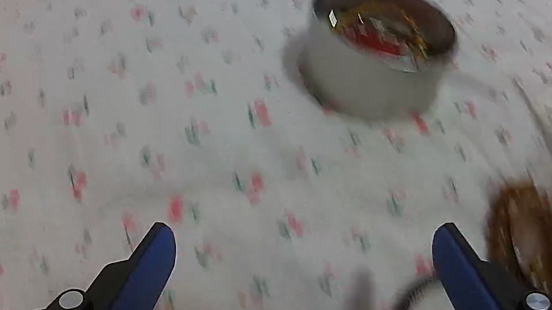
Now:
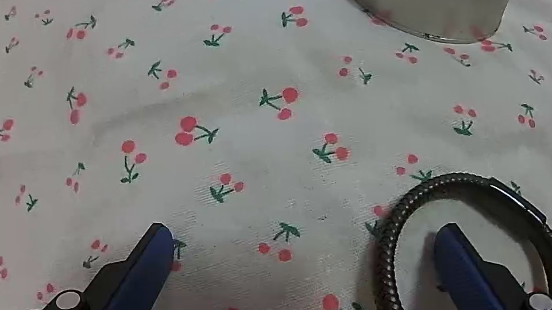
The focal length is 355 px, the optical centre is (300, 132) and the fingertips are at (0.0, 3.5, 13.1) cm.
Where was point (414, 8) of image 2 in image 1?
[358, 102]
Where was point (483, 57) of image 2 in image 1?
[417, 141]
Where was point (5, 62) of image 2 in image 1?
[5, 139]
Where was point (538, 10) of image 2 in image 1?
[472, 86]
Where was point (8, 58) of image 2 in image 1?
[8, 135]
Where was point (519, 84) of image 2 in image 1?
[448, 164]
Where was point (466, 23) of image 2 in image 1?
[403, 108]
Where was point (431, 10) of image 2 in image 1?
[372, 103]
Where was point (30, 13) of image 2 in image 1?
[24, 89]
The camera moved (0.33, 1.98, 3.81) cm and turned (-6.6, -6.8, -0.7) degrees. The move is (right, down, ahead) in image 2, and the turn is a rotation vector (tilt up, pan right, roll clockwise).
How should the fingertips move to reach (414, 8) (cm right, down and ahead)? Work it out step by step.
Same point in image 1: (358, 102)
Lens distortion: too large to triangulate
Depth by eye ~ 15.6 cm
Right of the camera ~ 5.4 cm
Down from the camera ~ -5.9 cm
Offset = (right, down, depth) - fingertips = (5.4, -5.9, 15.6) - (0.0, 3.5, 13.1) = (5.4, -9.4, 2.5) cm
Would closing now pinch that exact spot? no
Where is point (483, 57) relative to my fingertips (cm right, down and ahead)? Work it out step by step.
Same point in image 1: (417, 141)
Lens distortion: too large to triangulate
Depth by eye ~ 15.6 cm
Right of the camera ~ 9.0 cm
Down from the camera ~ -3.7 cm
Offset = (right, down, depth) - fingertips = (9.0, -3.7, 15.6) - (0.0, 3.5, 13.1) = (9.0, -7.2, 2.5) cm
Would closing now pinch that exact spot? no
